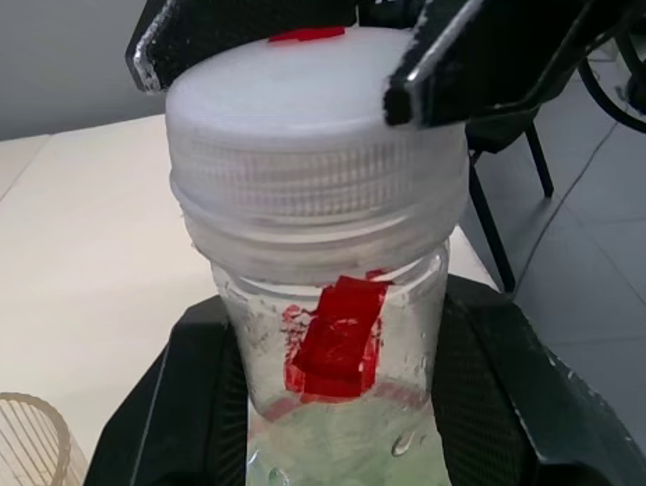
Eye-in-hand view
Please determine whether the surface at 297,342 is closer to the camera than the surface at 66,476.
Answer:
Yes
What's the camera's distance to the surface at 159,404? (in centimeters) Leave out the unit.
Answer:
6.4
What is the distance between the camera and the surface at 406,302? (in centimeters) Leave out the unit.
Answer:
7.0
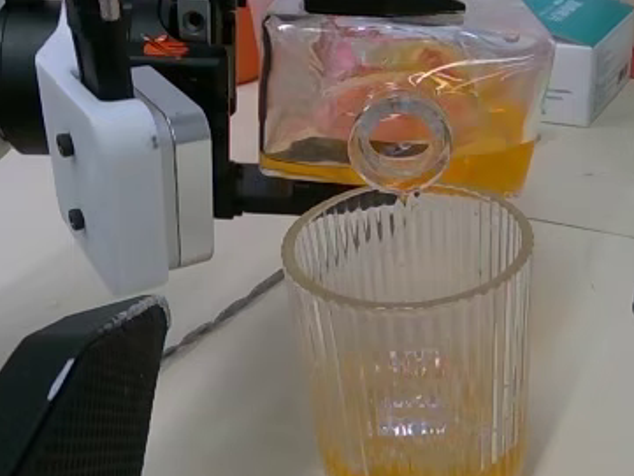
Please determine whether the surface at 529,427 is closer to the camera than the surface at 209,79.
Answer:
No
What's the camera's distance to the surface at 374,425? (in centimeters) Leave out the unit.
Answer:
18.8
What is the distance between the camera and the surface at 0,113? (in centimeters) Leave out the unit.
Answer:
20.8
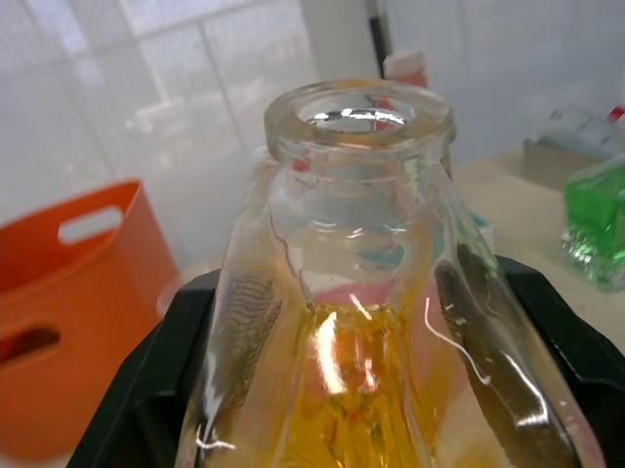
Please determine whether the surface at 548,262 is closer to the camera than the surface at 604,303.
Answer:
No
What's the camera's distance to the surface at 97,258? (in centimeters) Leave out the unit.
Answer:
26.6
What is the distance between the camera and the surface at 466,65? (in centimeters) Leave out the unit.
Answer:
66.1
